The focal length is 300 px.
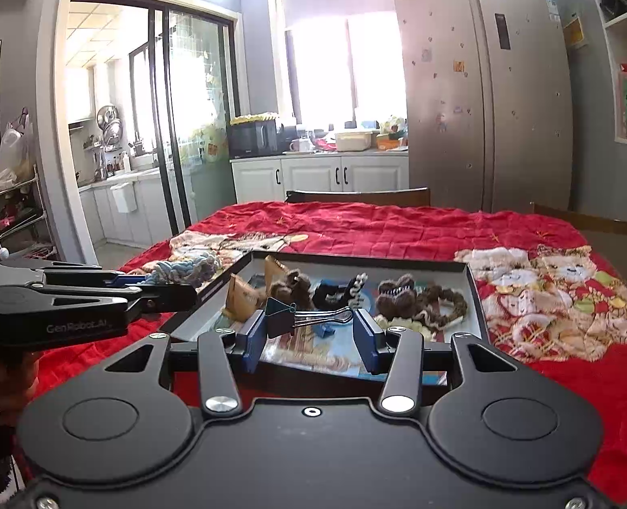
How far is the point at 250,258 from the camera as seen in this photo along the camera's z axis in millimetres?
460

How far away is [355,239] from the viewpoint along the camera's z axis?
1.857 ft

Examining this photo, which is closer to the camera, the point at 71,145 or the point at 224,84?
the point at 224,84

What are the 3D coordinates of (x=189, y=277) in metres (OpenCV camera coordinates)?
(-0.082, 0.015, 0.186)

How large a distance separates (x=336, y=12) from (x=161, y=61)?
4.655ft

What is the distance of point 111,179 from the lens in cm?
272.1

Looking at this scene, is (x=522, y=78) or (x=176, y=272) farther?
(x=522, y=78)

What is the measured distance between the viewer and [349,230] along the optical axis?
2.020 ft

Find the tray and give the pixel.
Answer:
(472, 296)

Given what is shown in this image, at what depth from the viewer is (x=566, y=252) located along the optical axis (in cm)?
40.8

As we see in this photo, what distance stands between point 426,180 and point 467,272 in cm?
119.9

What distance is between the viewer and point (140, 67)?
2.754m

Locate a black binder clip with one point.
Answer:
(297,314)

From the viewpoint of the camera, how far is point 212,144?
7.206ft

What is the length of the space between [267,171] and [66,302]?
2.153 m

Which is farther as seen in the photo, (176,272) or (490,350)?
(176,272)

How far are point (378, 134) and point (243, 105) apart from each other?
1.228 m

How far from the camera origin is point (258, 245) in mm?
580

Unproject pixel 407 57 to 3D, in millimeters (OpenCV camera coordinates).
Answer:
(466, -958, 1189)
